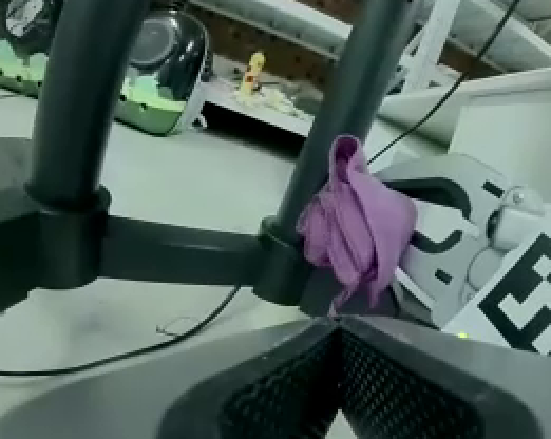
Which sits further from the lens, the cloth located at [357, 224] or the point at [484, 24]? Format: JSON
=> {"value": "point at [484, 24]"}
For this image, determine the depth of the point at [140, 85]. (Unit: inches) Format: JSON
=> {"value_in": 34.8}
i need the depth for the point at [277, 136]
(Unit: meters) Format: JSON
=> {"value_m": 1.647}
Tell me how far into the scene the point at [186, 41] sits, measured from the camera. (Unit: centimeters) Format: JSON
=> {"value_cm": 91.3}
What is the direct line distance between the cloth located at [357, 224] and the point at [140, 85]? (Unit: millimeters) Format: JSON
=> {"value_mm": 914}
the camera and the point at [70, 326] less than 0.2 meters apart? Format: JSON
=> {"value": false}
